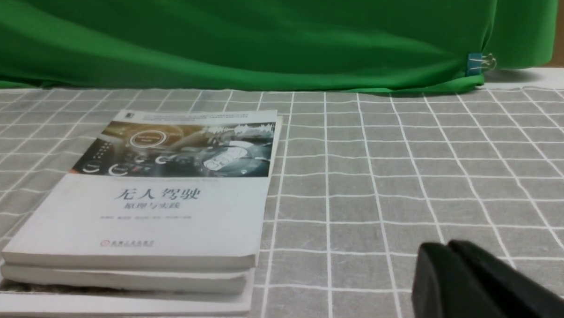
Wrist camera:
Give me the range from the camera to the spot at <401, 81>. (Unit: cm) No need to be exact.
That's 63 cm.
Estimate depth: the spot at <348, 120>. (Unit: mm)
About 554 mm from the camera.
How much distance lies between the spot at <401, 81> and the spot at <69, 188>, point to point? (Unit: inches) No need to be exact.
It comes to 18 in.
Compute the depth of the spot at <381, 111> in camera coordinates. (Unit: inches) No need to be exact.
23 in or so.
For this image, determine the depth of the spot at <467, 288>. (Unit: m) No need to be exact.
Estimated at 0.09 m.
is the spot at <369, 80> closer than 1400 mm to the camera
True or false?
true
